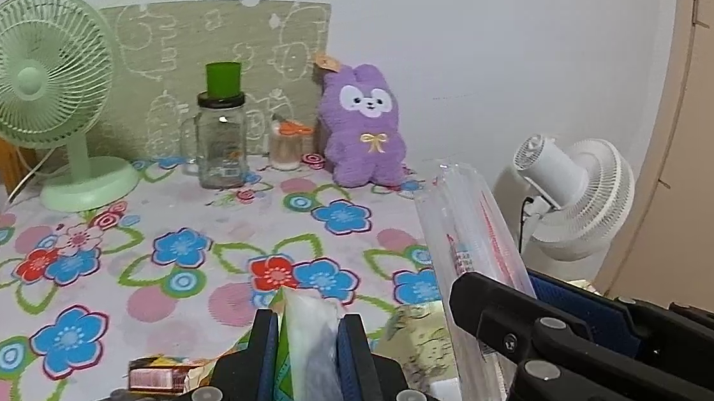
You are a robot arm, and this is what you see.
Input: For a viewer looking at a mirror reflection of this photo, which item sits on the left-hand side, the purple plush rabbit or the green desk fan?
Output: The purple plush rabbit.
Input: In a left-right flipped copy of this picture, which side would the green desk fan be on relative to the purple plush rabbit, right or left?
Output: Right.
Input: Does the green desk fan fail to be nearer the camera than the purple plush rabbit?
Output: No.
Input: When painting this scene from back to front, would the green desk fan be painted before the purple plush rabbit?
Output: No.
